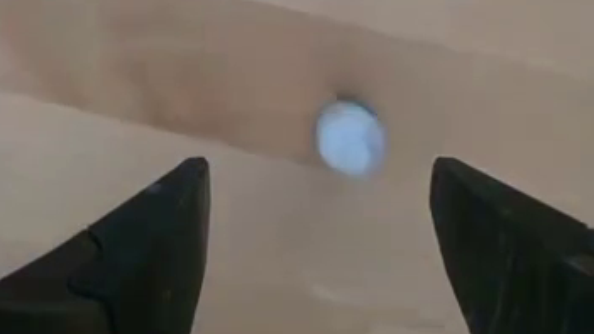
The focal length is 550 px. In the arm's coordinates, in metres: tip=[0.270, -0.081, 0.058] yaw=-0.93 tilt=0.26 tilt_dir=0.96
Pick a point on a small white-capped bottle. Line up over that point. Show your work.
Small white-capped bottle: pixel (349, 138)
Going straight down, the gripper lands at: (332, 137)
Gap right in the picture ≈ 0.004 m
Gap up in the picture ≈ 0.001 m
Picture right, in the arm's axes = (cos(yaw), sin(yaw)) = (cos(-0.93), sin(-0.93)) = (0.598, -0.802)
Picture up, in the arm's axes = (-sin(yaw), cos(yaw)) = (0.802, 0.598)
Move = gap right × picture right + gap up × picture up = 0.004 × (0.598, -0.802) + 0.001 × (0.802, 0.598) = (0.003, -0.003) m
New position = tip + move = (0.270, -0.081) + (0.003, -0.003) = (0.273, -0.084) m
Distance to move = √(0.003² + (-0.003)²) = 0.004 m
Lined up before moving (within 0.02 m)? 0.004 < 0.02, so yes
